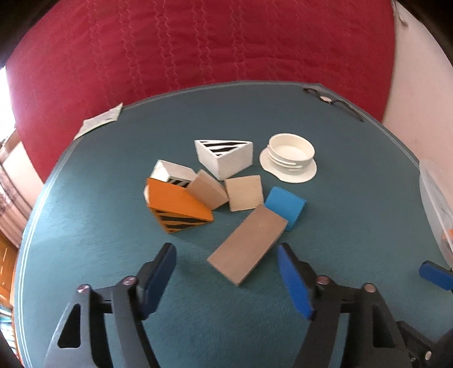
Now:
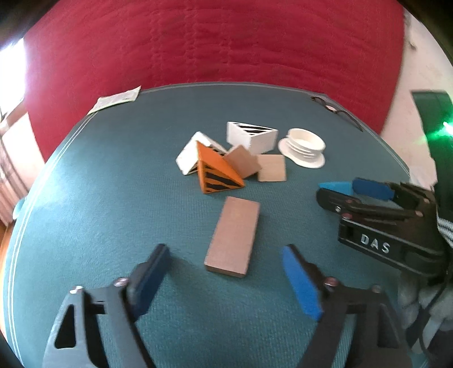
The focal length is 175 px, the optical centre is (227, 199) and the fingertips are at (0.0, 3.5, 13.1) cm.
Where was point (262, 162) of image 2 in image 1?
[232, 188]
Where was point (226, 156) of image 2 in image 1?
[188, 187]
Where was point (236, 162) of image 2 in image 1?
[200, 194]
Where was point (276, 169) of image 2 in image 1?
[250, 194]
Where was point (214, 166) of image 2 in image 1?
[167, 209]
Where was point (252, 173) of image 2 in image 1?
[221, 203]
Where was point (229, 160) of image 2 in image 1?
[193, 193]
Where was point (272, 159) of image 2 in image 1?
[245, 183]
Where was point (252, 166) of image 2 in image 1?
[220, 194]
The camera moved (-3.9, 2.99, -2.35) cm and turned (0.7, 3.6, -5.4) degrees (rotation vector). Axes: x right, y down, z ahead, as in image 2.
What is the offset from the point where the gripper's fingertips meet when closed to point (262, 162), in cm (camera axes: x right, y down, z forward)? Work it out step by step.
Match in image 1: (232, 188)
Lens distortion: small
Corrected for the turn = (232, 188) rotated by (-0.7, -3.6, 5.4) degrees = (222, 190)
Shift in x = 222 - 262 = -40 px
Pixels from centre = 222 - 227 = -5 px
Depth = (focal length × move right - pixels from centre × move ahead) / shift = (175 × (-3.9) - (-5) × (-2.35)) / (-40) = (-682.5 - 11.75) / (-40) = -694.25 / (-40) = 17.4 cm
Right of the camera = (x - centre x) × depth / focal length = (262 - 227) × 17.4 / 175 = 3.5 cm
Down from the camera = (y - centre y) × depth / focal length = (162 - 199) × 17.4 / 175 = -3.7 cm
Offset = (right, down, depth) - fingertips = (3.5, -3.7, 17.4) - (0.0, 3.5, 13.1) = (3.5, -7.2, 4.3) cm
Would the fingertips close on that exact spot? no
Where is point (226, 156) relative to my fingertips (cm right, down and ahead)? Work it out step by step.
Match in image 1: (188, 187)
Lens distortion: small
Corrected for the turn = (188, 187) rotated by (-0.7, -3.6, 5.4) degrees = (178, 185)
Shift in x = 178 - 226 = -48 px
Pixels from centre = 178 - 227 = -49 px
Depth = (focal length × move right - pixels from centre × move ahead) / shift = (175 × (-3.9) - (-49) × (-2.35)) / (-48) = (-682.5 - 115.15) / (-48) = -797.65 / (-48) = 16.6 cm
Right of the camera ≈ -0.2 cm
Down from the camera ≈ -4.2 cm
Offset = (right, down, depth) - fingertips = (-0.2, -4.2, 16.6) - (0.0, 3.5, 13.1) = (-0.2, -7.7, 3.5) cm
Would the fingertips close on that exact spot? no
